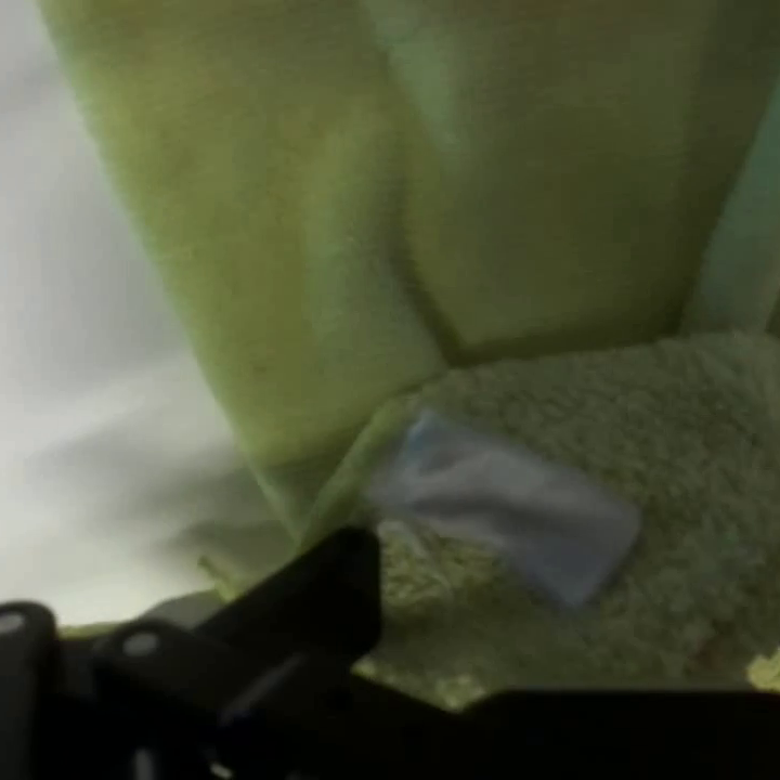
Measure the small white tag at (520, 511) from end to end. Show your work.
Real size ≈ 4.0 cm
Endpoints: (398, 450), (620, 562)
Size in the image = √((620 - 398)² + (562 - 450)²) = 249 px
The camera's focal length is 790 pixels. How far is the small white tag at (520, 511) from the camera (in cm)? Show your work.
Depth = focal length × real size / size in the image = 790 × 4.0 / 249 = 12.7 cm
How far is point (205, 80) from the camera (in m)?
0.127
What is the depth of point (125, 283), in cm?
14.7
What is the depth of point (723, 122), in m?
0.130
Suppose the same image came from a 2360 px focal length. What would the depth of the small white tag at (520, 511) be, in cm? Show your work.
Depth = focal length × real size / size in the image = 2360 × 4.0 / 249 = 37.9 cm
